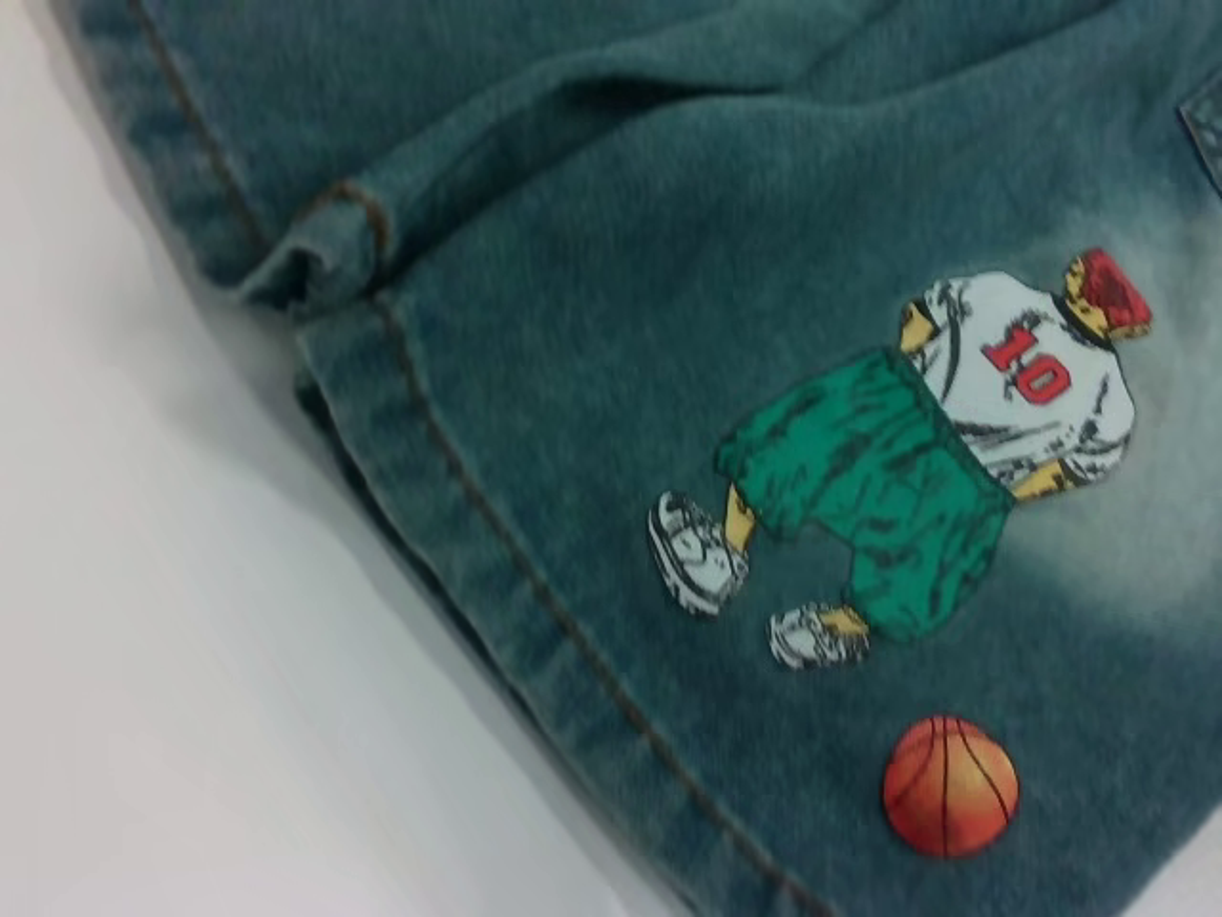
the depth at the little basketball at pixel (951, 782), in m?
About 0.239 m from the camera.

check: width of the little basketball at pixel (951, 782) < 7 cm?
Yes

